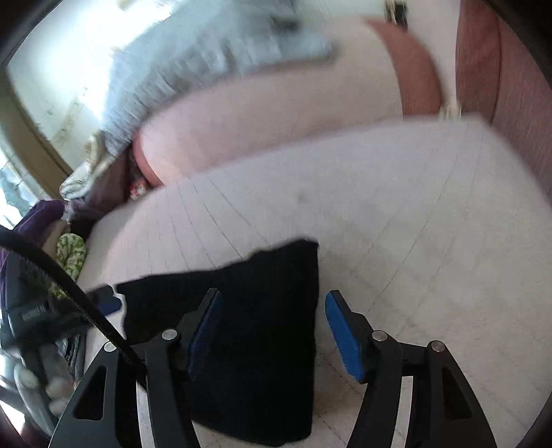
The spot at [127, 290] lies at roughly 193 millimetres from the camera.
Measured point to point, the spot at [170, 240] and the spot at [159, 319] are 188 millimetres apart.
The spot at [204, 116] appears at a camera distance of 386 millimetres.
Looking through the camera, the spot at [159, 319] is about 171 millimetres away.
